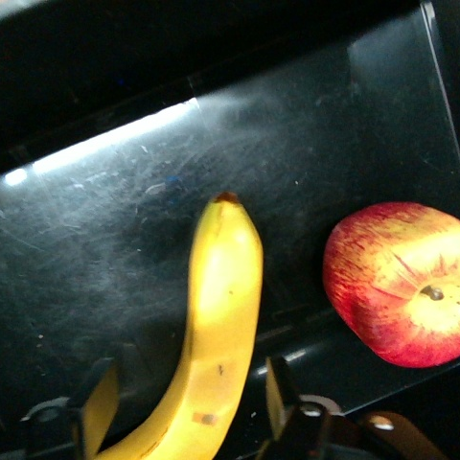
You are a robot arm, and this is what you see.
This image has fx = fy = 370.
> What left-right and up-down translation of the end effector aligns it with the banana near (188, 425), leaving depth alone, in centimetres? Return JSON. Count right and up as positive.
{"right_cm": -0.3, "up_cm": -2.9}
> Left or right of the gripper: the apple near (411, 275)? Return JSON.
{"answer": "right"}
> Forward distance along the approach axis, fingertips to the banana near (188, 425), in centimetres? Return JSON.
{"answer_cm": 0.8}
